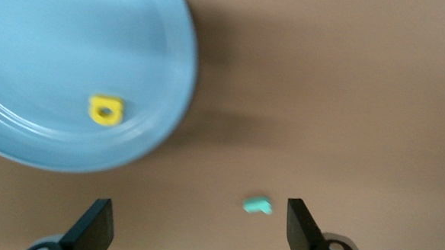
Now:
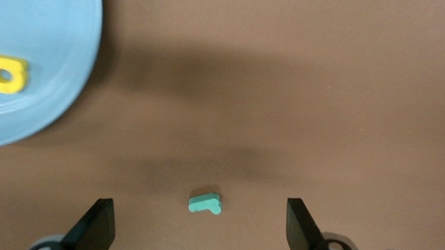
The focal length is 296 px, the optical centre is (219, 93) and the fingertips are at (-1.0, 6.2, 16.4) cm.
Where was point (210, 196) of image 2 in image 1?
[261, 198]
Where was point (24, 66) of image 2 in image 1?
[121, 104]
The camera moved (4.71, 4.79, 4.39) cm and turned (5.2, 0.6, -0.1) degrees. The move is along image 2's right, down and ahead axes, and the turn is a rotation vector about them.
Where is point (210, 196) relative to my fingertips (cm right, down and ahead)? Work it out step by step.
Match in image 1: (261, 198)
Lens distortion: small
With the camera's turn undone = (261, 198) rotated by (-5.2, -0.6, 0.1) degrees = (259, 229)
Parallax in x = 259 − 210 = 49 px
Pixels from centre = 259 − 219 = 40 px
Depth = (focal length × move right − pixels from centre × move ahead) / parallax = (296 × 4.71 − 40 × 4.39) / 49 = (1394.16 − 175.6) / 49 = 1218.56 / 49 = 24.9 cm
Right of the camera = (x − centre x) × depth / focal length = (210 − 219) × 24.9 / 296 = -0.8 cm
Down from the camera = (y − centre y) × depth / focal length = (196 − 93) × 24.9 / 296 = 8.7 cm
From the fingertips = (right, down, depth) − fingertips = (-0.8, 8.7, 24.9) − (-1.0, 6.2, 16.4) = (0.2, 2.5, 8.5) cm
Would the fingertips close on that exact spot? no
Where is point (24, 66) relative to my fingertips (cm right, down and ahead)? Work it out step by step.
Match in image 1: (121, 104)
Lens distortion: small
With the camera's turn undone = (121, 104) rotated by (-5.2, -0.6, 0.1) degrees = (117, 131)
Parallax in x = 117 − 24 = 93 px
Pixels from centre = 117 − 219 = -102 px
Depth = (focal length × move right − pixels from centre × move ahead) / parallax = (296 × 4.71 − (-102) × 4.39) / 93 = (1394.16 − (-447.78)) / 93 = 1841.94 / 93 = 19.8 cm
Right of the camera ≈ -13.2 cm
Down from the camera ≈ -1.8 cm
From the fingertips = (right, down, depth) − fingertips = (-13.2, -1.8, 19.8) − (-1.0, 6.2, 16.4) = (-12.2, -8.0, 3.4) cm
Would the fingertips close on that exact spot? no
